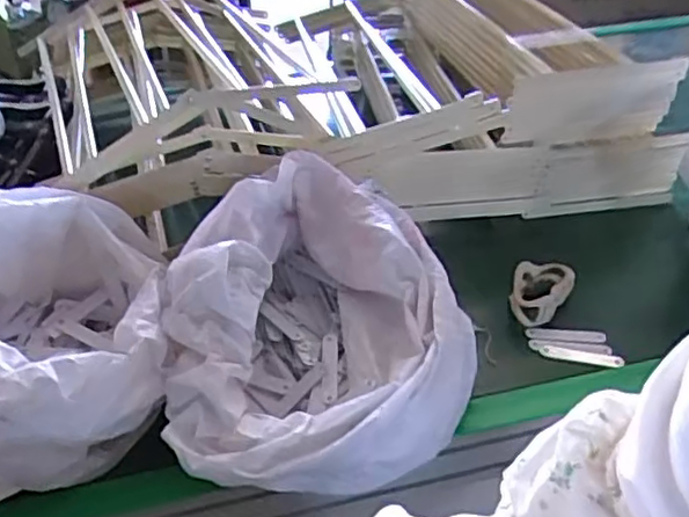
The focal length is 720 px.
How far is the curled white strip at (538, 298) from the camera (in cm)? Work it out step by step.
Endpoints: (511, 290), (573, 290)
Actual size ~ 7.5 cm
Apparent size = 573 - 511 = 62 px
Distance = focal length * actual size / apparent size = 720 * 7.5 / 62 = 87.1 cm
